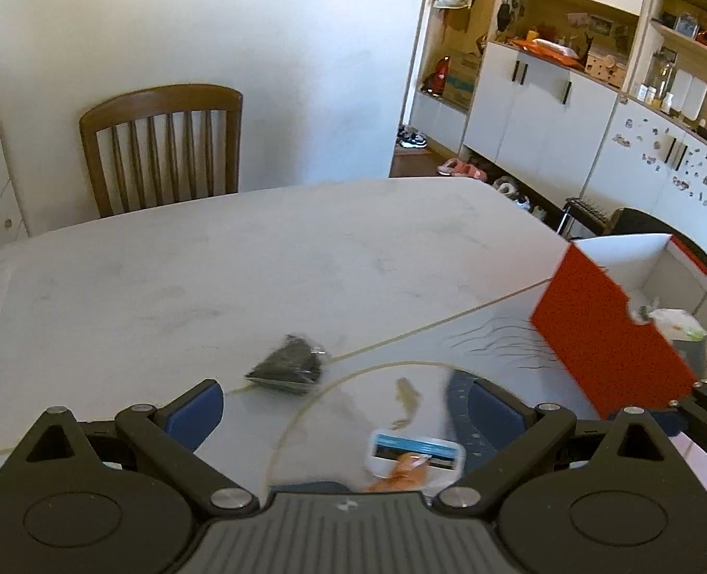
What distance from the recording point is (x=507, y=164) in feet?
7.57

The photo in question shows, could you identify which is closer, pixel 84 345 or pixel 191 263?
pixel 84 345

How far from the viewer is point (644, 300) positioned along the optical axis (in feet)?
1.56

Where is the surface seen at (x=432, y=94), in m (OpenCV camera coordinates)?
(0.615, -1.483, 2.702)

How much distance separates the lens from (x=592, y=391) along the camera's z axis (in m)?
0.33

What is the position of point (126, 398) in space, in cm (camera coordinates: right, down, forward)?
(-18.1, 8.9, 26.5)

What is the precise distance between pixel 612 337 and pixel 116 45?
114.7cm

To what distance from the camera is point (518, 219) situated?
588 millimetres

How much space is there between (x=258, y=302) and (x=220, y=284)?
0.153 ft

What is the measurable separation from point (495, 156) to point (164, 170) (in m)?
2.09

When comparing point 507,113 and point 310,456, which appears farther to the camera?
point 507,113

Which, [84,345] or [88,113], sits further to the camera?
[88,113]

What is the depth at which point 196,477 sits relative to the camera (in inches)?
2.63

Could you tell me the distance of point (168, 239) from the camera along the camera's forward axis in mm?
419

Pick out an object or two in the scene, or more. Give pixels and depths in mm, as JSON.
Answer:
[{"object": "small black packet", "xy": [286, 356], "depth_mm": 297}, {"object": "wooden chair", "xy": [162, 147], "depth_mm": 965}, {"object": "white table", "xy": [246, 255], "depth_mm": 417}]

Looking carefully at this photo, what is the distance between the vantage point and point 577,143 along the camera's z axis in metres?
1.80

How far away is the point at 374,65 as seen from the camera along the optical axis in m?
1.12

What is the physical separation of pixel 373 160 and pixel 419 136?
167.6cm
